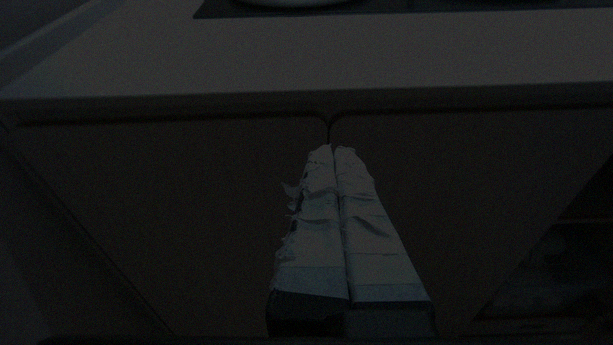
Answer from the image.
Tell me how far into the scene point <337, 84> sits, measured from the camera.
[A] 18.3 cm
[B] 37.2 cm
B

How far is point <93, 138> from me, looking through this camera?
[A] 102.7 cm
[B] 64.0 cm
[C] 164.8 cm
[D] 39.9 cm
D

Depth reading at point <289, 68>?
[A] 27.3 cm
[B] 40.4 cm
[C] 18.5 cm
B

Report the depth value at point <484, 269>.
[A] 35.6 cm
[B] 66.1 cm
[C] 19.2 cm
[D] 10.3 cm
B

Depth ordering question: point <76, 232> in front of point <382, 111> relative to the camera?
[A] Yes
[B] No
B

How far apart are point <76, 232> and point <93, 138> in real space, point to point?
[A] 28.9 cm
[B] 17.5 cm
A

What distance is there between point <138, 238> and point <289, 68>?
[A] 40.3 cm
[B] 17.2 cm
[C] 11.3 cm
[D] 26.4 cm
A

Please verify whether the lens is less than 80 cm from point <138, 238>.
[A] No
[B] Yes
B

